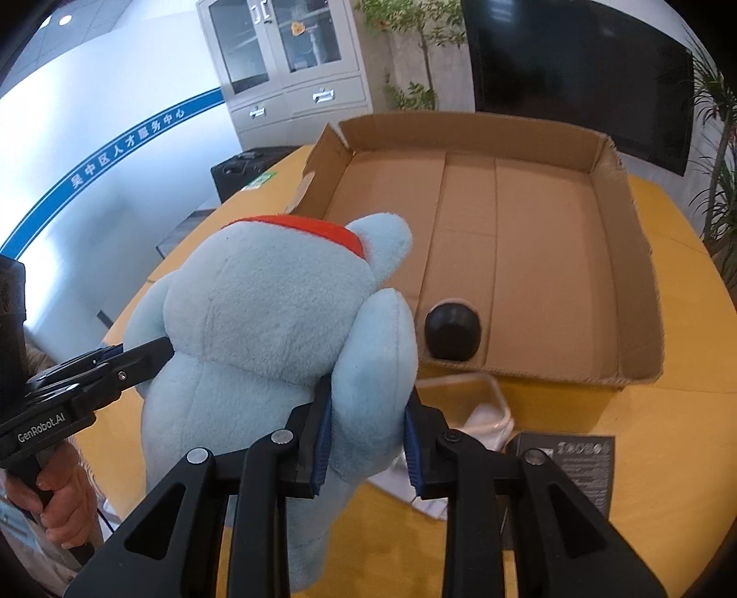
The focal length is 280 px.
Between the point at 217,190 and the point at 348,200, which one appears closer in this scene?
the point at 348,200

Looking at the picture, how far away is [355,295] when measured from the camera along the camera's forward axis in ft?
0.367

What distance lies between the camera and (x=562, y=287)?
0.280m

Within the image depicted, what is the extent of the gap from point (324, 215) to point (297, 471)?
0.335m

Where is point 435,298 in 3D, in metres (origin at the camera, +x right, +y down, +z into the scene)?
(0.077, -0.007, 0.294)

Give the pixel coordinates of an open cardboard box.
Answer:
(530, 221)

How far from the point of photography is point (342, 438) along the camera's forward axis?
0.303 ft

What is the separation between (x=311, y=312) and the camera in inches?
4.08

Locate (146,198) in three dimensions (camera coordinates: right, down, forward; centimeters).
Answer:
(-102.5, -50.5, 99.3)

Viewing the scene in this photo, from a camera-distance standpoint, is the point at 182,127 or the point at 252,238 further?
the point at 182,127

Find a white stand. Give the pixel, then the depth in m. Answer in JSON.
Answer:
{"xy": [484, 430], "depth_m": 0.196}

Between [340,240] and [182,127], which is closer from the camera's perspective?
[340,240]

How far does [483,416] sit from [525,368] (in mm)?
87

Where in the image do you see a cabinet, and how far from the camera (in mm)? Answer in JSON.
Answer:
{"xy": [295, 69], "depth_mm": 906}

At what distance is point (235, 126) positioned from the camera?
3.965ft

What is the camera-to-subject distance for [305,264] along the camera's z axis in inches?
4.29

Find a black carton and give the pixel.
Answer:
(571, 469)

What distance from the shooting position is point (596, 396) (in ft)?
0.790

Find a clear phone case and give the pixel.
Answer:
(465,396)

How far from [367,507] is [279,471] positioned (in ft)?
0.754

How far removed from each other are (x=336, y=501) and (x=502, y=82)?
130.9cm

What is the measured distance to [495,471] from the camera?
0.064 m
